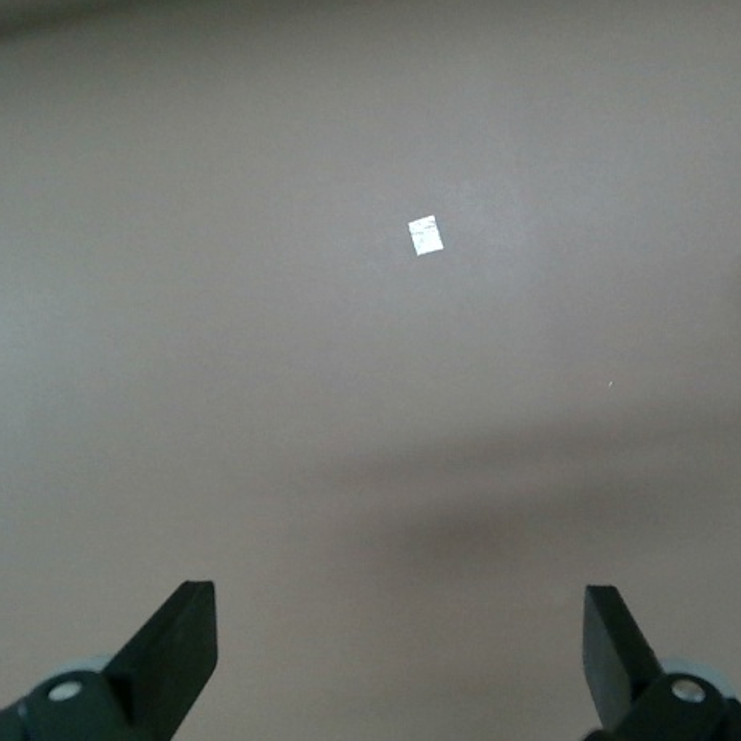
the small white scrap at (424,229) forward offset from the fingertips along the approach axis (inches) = 15.8
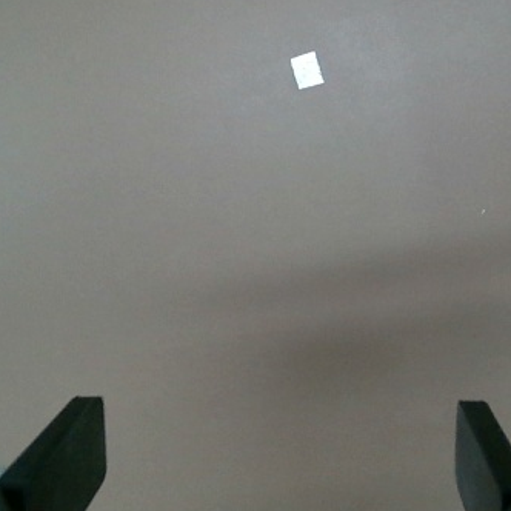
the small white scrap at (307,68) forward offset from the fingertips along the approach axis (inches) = 15.9
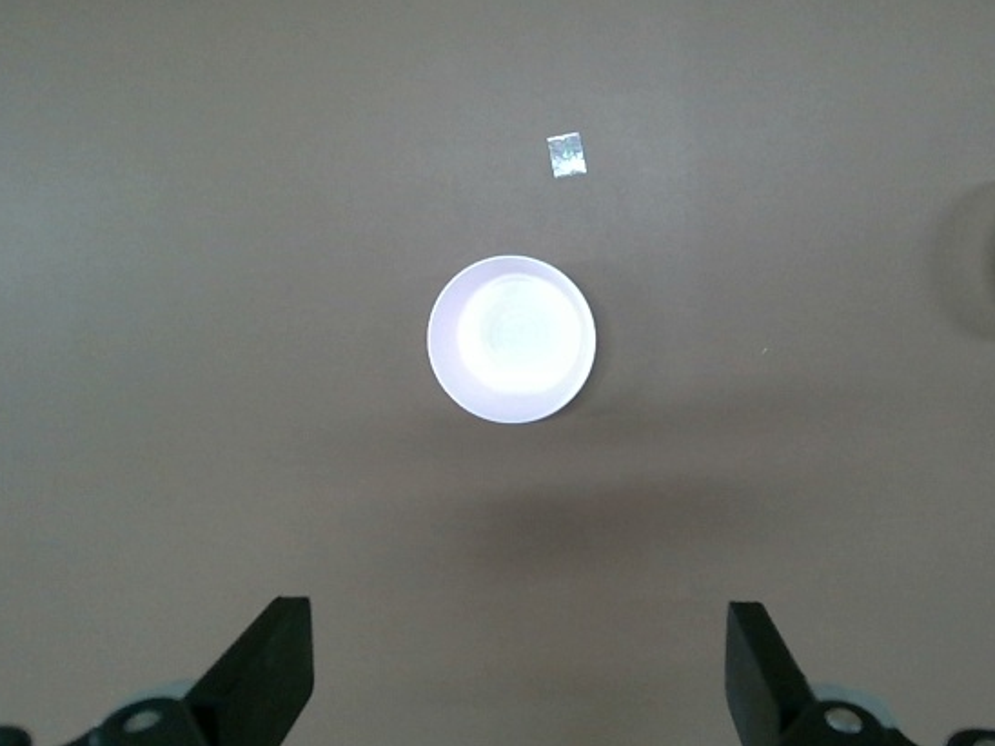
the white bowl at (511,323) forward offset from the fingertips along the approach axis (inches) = 15.0
